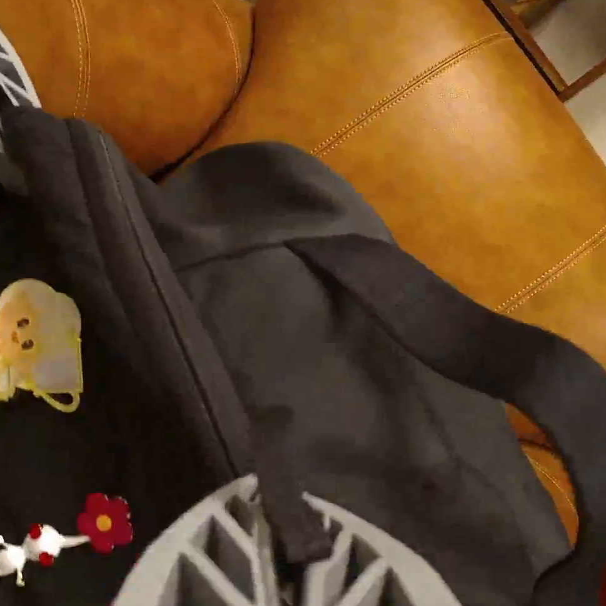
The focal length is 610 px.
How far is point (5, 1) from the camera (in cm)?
45.3
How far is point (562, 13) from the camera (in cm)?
151.4
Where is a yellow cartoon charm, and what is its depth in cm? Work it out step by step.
Pixel: (31, 350)
Endpoints: (1, 401), (18, 281)
Apparent size = sqrt((18 - 1)^2 + (401 - 281)^2) = 121 px
Physical size ≈ 4.0 cm
Distance = focal length * physical size / apparent size = 610 * 4.0 / 121 = 20.2 cm
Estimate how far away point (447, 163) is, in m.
0.71
